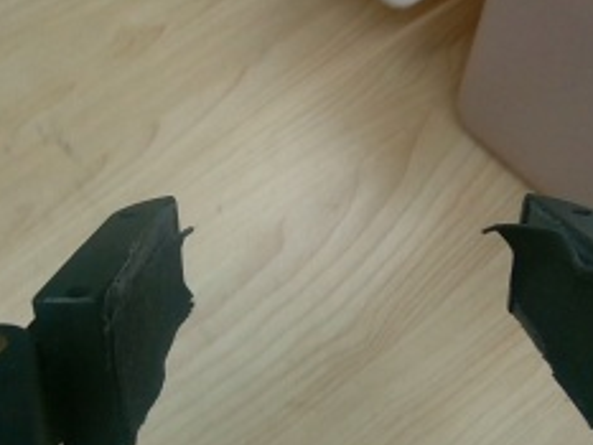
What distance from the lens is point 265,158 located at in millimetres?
306

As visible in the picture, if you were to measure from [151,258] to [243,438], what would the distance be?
171 millimetres

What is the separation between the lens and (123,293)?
0.079 m

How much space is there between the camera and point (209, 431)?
0.240m

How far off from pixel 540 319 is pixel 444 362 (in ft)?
0.530

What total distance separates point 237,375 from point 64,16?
261 millimetres

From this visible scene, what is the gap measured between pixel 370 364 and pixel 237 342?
63 millimetres

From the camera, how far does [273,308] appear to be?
0.265 meters

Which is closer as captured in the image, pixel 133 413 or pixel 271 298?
pixel 133 413

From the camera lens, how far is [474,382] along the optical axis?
0.246 meters

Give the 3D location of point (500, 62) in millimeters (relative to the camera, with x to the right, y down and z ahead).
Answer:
(93, -73, 253)

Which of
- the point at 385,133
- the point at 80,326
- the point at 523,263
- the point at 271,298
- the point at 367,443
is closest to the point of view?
the point at 80,326

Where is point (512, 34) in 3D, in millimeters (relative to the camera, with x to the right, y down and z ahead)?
(93, -81, 237)

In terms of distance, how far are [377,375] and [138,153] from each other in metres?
0.175

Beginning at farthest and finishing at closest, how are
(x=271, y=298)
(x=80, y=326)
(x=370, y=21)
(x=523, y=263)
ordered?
1. (x=370, y=21)
2. (x=271, y=298)
3. (x=523, y=263)
4. (x=80, y=326)

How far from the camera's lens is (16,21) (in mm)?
362

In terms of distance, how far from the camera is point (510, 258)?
273 mm

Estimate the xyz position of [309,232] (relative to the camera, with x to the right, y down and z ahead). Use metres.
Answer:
(0.007, 0.005, 0.284)

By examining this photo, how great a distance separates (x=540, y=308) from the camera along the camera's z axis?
0.098 m

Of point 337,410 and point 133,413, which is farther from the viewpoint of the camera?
point 337,410

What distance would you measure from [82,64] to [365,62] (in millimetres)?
171

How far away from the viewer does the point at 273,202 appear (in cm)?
29.3

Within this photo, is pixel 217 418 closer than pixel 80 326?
No
